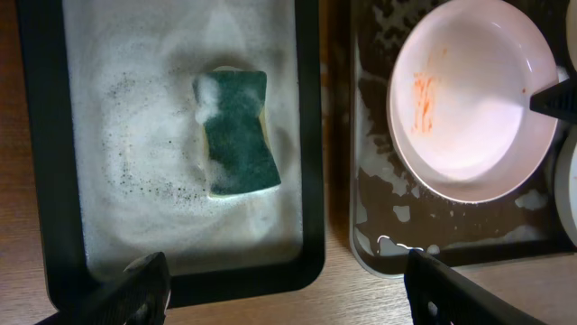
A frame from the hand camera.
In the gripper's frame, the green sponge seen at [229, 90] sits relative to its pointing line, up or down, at 1.1 in up.
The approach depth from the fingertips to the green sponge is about 5.3 in.
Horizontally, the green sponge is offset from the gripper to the left.
